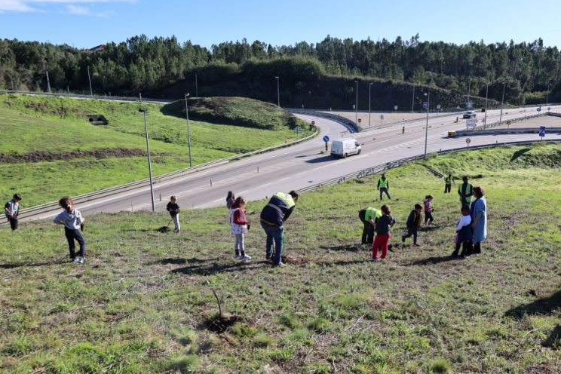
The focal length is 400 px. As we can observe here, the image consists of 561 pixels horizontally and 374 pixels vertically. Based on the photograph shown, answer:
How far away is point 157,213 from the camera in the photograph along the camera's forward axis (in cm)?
2469

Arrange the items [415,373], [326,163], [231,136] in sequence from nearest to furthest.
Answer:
[415,373] → [326,163] → [231,136]

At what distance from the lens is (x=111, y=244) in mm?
13587

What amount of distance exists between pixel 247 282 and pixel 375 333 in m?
3.48

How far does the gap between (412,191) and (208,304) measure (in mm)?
24236

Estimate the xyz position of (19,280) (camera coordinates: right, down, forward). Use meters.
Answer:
(-6.18, 2.23, 9.34)

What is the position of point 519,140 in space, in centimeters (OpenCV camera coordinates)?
(3413, -664, 5705)

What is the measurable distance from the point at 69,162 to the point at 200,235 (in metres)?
32.9

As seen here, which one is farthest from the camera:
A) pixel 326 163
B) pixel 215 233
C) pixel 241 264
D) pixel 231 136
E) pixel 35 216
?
pixel 231 136

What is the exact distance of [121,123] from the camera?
67977 mm

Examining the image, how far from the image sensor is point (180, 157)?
160ft

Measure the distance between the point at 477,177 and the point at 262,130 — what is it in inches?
1621

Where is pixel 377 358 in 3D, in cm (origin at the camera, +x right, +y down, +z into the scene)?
(158, 280, 650)

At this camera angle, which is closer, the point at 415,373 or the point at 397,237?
the point at 415,373

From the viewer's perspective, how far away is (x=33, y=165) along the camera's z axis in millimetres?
40503

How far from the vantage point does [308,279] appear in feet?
33.4

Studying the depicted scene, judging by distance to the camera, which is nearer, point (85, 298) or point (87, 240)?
point (85, 298)

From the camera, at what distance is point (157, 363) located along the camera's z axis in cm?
612

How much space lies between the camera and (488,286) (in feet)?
32.3

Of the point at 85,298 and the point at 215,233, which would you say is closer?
the point at 85,298

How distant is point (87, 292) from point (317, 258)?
21.5 feet

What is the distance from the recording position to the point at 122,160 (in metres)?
45.1

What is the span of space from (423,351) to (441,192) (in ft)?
76.5
